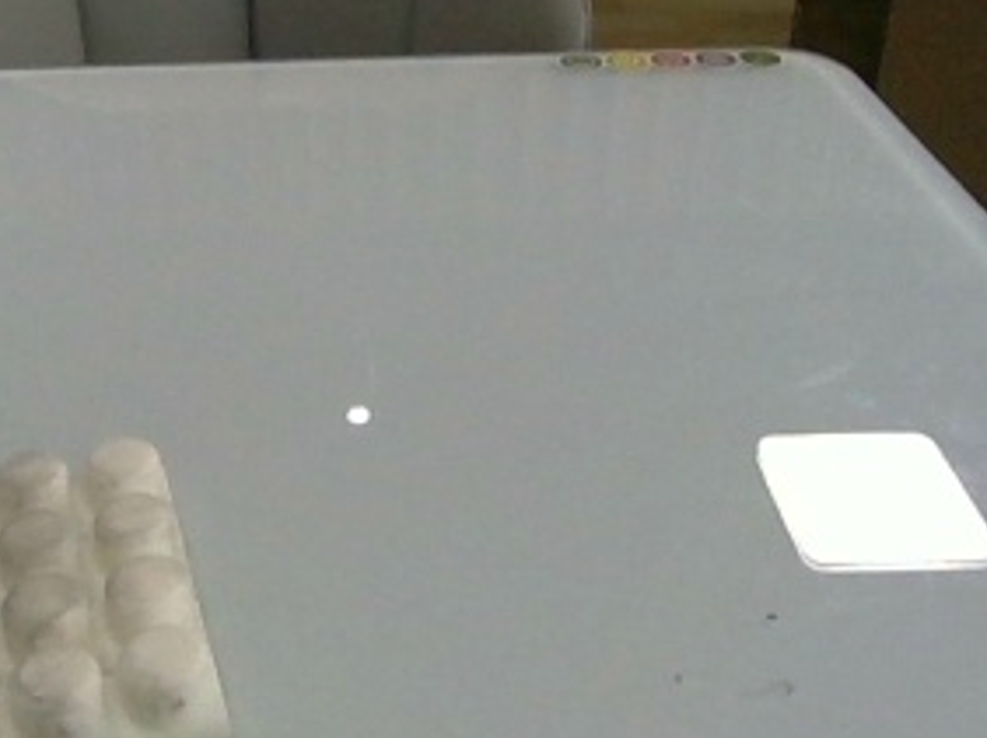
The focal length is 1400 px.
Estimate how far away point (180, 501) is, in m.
0.517
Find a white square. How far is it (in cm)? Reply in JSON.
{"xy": [869, 501], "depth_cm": 51.6}
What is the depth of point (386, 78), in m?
0.859
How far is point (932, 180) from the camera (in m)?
0.744
